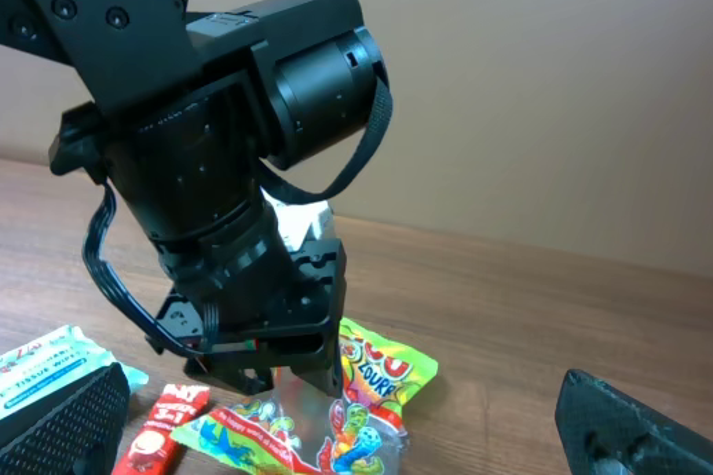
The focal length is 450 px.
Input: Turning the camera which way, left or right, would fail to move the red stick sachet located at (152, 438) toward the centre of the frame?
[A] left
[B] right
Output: B
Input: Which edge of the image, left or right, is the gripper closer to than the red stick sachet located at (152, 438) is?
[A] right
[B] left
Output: A
